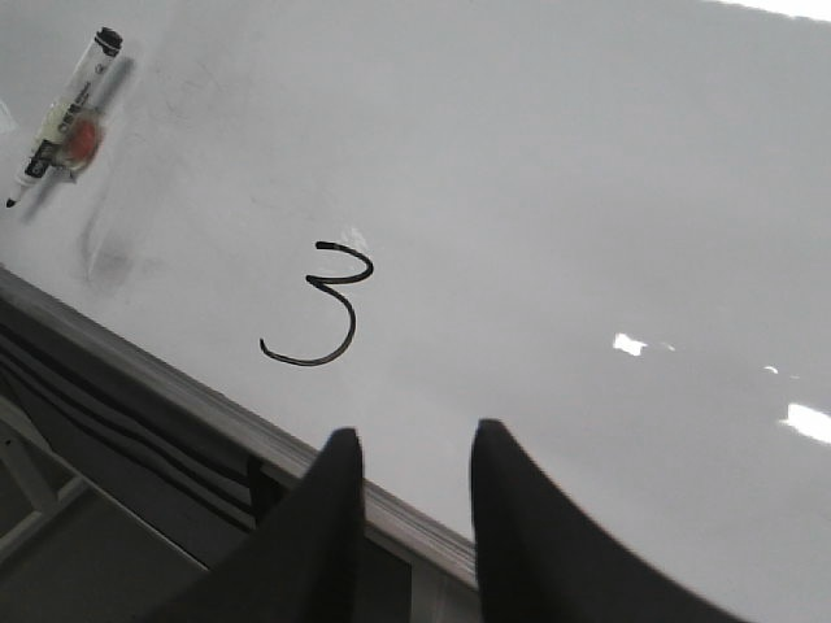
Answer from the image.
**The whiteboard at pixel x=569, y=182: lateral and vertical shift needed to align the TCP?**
Move 71 mm to the right and 18 mm up.

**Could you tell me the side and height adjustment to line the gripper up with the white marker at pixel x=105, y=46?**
It needs 184 mm to the left and 77 mm up.

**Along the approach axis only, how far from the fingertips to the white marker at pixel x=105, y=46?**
316 mm in the pointing direction.

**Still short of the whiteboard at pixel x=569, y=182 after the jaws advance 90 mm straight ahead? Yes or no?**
yes

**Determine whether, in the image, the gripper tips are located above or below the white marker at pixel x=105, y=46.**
In the image, the gripper tips are below the white marker at pixel x=105, y=46.

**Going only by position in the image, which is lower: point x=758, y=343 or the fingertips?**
The fingertips are lower in the image.

